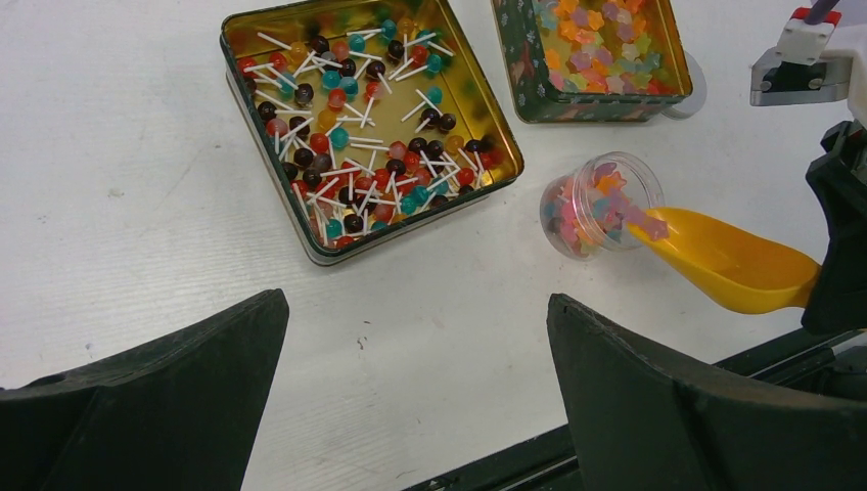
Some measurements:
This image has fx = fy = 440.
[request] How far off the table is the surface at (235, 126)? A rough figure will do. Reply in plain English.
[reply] The surface at (235, 126) is 0in above the table.
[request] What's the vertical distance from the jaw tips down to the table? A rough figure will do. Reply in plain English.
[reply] The tool tip's height over the table is 7in.
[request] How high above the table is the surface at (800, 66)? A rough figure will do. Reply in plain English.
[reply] Relative to the table, the height of the surface at (800, 66) is 8in.
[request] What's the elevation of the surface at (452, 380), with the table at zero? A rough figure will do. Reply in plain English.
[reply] Measured up from the table, the surface at (452, 380) is at 0in.
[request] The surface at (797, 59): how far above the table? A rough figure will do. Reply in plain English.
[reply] Measured up from the table, the surface at (797, 59) is at 8in.
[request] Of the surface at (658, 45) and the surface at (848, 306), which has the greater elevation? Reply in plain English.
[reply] The one that's higher is the surface at (848, 306).
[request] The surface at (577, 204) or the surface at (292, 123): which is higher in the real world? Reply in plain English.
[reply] Of the surface at (577, 204) and the surface at (292, 123), the surface at (577, 204) is higher.
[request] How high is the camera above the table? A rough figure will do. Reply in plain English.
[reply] The camera is 13in above the table.
